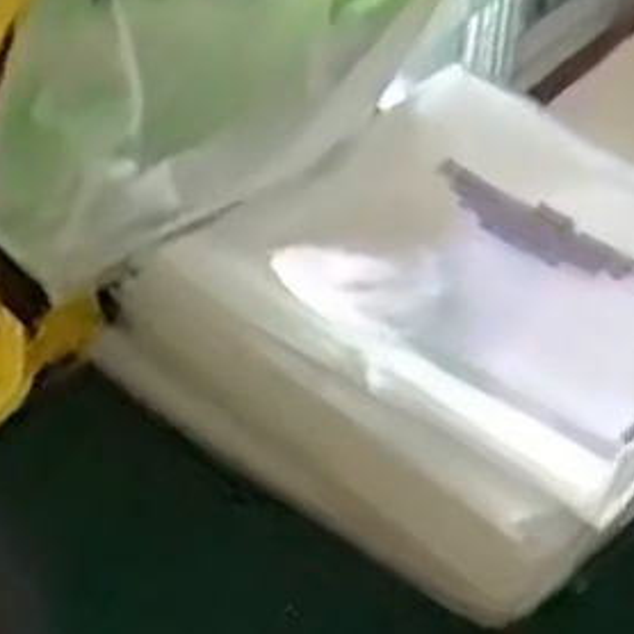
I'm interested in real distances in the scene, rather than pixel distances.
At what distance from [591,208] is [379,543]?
0.666 ft

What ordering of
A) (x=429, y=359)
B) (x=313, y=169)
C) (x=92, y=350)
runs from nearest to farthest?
(x=429, y=359)
(x=92, y=350)
(x=313, y=169)

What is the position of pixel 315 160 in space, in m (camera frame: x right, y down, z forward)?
(-0.001, -0.073, 0.653)

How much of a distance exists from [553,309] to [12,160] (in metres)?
0.225

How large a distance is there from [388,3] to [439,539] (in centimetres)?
29.7

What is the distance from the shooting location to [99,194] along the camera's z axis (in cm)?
56.1

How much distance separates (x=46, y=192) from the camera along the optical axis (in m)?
0.564

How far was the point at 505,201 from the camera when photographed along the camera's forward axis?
63.9 centimetres

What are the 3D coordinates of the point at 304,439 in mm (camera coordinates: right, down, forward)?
(-4, 44, 526)

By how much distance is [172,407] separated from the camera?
22.32 inches

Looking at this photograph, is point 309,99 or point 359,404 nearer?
point 359,404

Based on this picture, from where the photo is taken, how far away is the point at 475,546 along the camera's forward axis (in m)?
0.485

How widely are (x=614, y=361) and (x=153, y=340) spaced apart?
0.183 m

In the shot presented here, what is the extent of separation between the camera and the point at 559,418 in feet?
1.713

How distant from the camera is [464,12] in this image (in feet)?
7.916

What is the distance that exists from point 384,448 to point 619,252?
171 millimetres

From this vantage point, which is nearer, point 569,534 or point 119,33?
point 569,534

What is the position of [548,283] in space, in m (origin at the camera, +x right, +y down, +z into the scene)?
(0.097, -0.014, 0.584)

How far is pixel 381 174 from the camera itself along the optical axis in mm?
650

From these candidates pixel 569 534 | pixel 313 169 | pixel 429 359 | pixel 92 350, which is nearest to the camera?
pixel 569 534

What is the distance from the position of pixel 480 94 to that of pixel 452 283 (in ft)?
0.440

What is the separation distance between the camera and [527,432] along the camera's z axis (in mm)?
510
